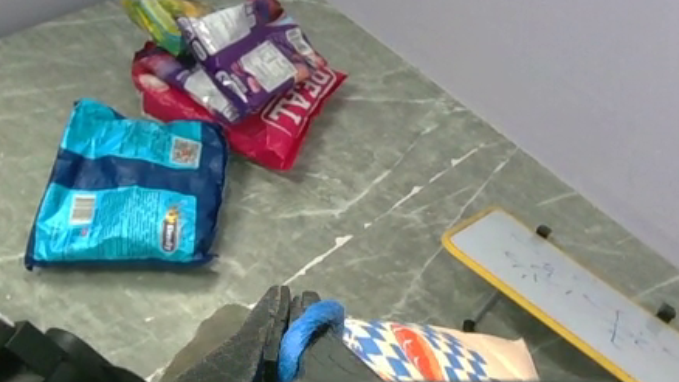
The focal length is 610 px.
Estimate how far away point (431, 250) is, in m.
0.664
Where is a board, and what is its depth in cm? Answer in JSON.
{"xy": [617, 333], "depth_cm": 51.4}
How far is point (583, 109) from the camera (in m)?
0.692
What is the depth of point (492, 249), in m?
0.535
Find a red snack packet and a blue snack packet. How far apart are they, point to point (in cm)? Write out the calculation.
Red snack packet: pixel (268, 137), depth ≈ 67.4 cm
Blue snack packet: pixel (135, 185), depth ≈ 59.6 cm
Offset across the image ≈ 13.7 cm
Depth offset = 67.4 − 59.6 = 7.8 cm
Straight-line distance = √(offset across the image² + depth offset²) = √(13.7² + 7.8²) = 15.8 cm
